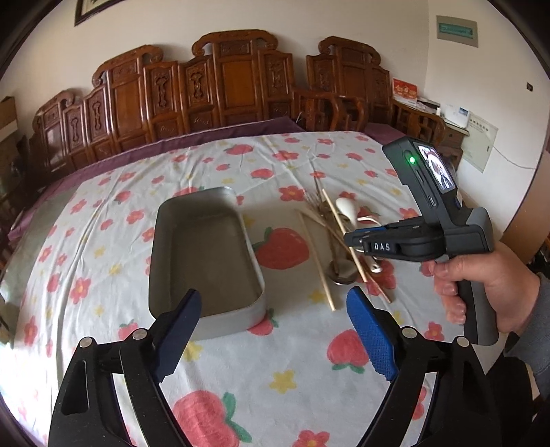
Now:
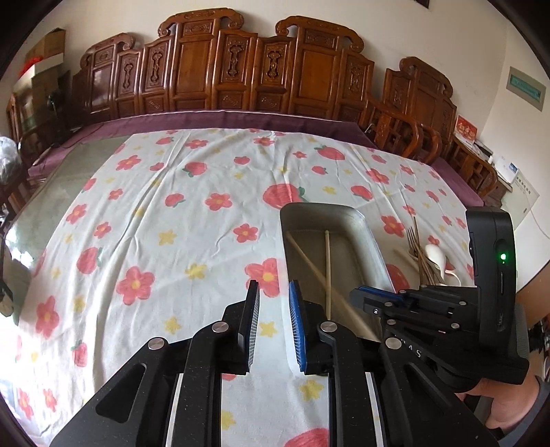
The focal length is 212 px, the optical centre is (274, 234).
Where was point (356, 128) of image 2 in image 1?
[287, 121]
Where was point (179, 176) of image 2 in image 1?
[111, 205]
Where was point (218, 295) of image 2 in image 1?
[127, 282]
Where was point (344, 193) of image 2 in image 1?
[243, 179]
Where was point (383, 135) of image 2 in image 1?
[311, 119]
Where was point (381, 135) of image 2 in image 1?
[310, 119]
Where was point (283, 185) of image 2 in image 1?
[186, 189]
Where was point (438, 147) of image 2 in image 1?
[364, 112]
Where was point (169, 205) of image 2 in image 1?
[102, 229]
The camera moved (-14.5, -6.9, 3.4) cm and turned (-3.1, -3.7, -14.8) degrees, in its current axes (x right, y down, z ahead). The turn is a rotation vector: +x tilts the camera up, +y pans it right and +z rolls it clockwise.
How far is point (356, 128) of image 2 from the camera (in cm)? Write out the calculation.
In image 1: (287, 121)
Lens distortion: too large to triangulate
Depth by eye: about 102.8 cm
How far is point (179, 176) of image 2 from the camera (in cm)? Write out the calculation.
In image 1: (111, 205)
Lens distortion: too large to triangulate
Depth by eye: about 37.5 cm
